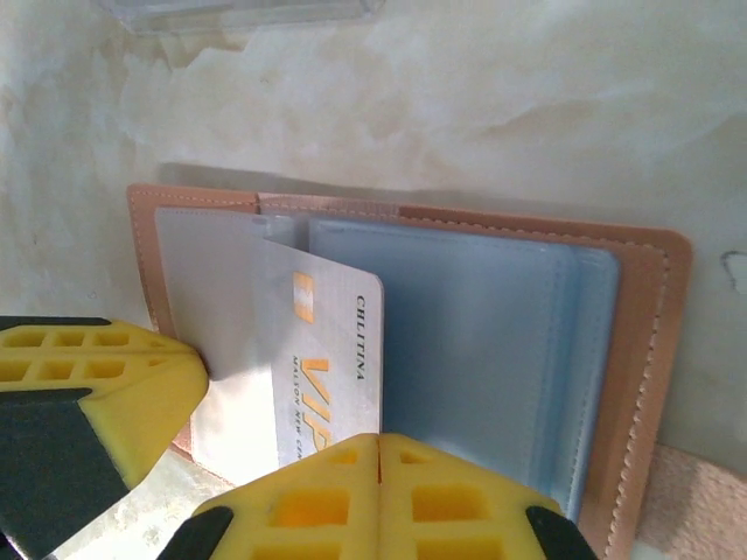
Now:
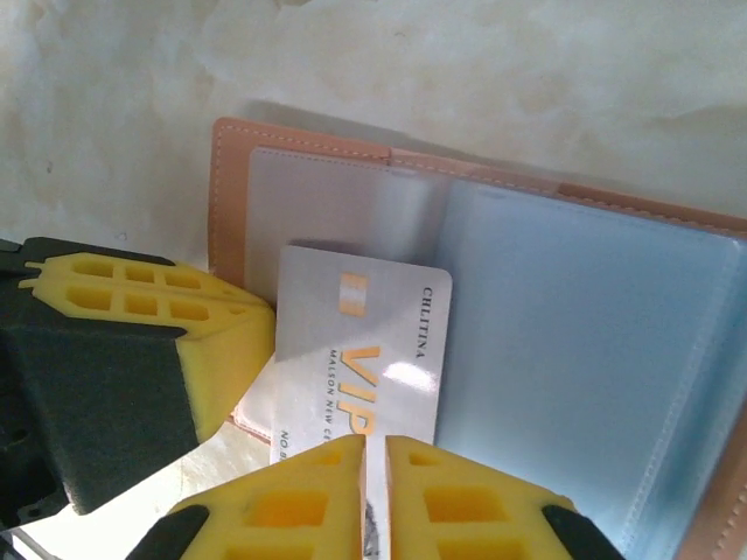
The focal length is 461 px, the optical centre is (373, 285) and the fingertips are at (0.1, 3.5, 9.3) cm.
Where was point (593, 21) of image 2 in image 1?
[417, 39]
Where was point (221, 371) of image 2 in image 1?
[136, 422]
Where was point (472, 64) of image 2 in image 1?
[324, 99]
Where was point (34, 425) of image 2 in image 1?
out of view
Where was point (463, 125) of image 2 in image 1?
[327, 159]
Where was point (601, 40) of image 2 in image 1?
[427, 57]
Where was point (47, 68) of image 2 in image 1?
[21, 152]
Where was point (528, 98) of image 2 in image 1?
[375, 124]
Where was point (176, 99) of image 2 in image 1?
[112, 167]
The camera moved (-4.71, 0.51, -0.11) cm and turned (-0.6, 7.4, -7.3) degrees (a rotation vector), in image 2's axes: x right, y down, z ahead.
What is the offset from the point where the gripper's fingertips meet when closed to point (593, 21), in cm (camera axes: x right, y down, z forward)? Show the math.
In image 1: (417, 39)
Lens distortion: small
With the camera's turn undone = (417, 39) rotated by (0.6, -7.4, 7.3) degrees = (389, 39)
Shift in x = 389 - 593 = -204 px
Pixels from centre = 389 - 373 = 16 px
Depth = (focal length * move right - pixels from centre * move ahead) / shift = (461 * (-4.71) - 16 * (-0.11)) / (-204) = (-2171.31 - (-1.76)) / (-204) = -2169.55 / (-204) = 10.6 cm
Right of the camera = (x - centre x) * depth / focal length = (593 - 373) * 10.6 / 461 = 5.1 cm
Down from the camera = (y - centre y) * depth / focal length = (21 - 285) * 10.6 / 461 = -6.1 cm
From the fingertips = (right, down, depth) - fingertips = (5.1, -6.1, 10.6) - (0.1, 3.5, 9.3) = (5.0, -9.6, 1.3) cm
Between the fingers? no
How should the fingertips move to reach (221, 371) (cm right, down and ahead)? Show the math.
In image 1: (136, 422)
Lens distortion: small
With the camera's turn undone = (136, 422) rotated by (0.6, -7.4, 7.3) degrees = (39, 390)
Shift in x = 39 - 221 = -182 px
Pixels from centre = 39 - 373 = -334 px
Depth = (focal length * move right - pixels from centre * move ahead) / shift = (461 * (-4.71) - (-334) * (-0.11)) / (-182) = (-2171.31 - 36.74) / (-182) = -2208.05 / (-182) = 12.1 cm
Right of the camera = (x - centre x) * depth / focal length = (221 - 373) * 12.1 / 461 = -4.0 cm
Down from the camera = (y - centre y) * depth / focal length = (371 - 285) * 12.1 / 461 = 2.3 cm
From the fingertips = (right, down, depth) - fingertips = (-4.0, 2.3, 12.1) - (0.1, 3.5, 9.3) = (-4.1, -1.2, 2.8) cm
Between the fingers? no
